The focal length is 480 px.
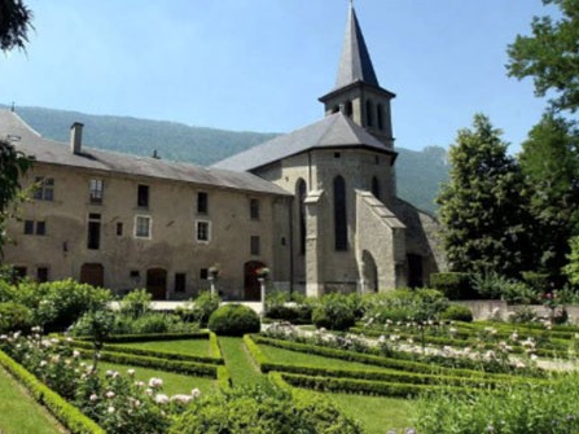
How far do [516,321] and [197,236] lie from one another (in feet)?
63.3

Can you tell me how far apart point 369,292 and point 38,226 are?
767 inches

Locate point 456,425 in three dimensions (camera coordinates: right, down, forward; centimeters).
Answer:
(161, 201, 455)

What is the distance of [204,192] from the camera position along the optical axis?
103 feet

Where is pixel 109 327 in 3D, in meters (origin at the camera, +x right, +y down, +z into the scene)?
(-5.05, 3.09, 13.42)

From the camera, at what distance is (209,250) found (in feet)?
101

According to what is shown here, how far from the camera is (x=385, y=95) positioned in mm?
45933

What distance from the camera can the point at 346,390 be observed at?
8546 mm

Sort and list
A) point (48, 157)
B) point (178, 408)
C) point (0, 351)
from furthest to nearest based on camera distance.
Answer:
point (48, 157), point (0, 351), point (178, 408)

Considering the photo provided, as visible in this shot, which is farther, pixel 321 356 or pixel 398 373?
pixel 321 356

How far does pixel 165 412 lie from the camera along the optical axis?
216 inches

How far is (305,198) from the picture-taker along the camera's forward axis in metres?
33.6

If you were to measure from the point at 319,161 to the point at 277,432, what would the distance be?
30.0m

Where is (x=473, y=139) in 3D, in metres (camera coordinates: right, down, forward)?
(12.56, -5.31, 32.22)

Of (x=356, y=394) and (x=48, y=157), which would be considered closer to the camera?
(x=356, y=394)

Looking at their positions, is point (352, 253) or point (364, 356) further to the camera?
point (352, 253)

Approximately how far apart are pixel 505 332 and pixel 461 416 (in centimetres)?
1149

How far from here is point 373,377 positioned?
9.00 meters

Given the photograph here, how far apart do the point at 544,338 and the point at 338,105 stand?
118 feet

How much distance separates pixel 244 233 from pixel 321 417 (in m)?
29.1

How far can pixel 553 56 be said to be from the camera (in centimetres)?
2304

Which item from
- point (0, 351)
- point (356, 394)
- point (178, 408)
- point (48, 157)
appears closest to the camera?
point (178, 408)

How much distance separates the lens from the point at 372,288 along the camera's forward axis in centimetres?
3060
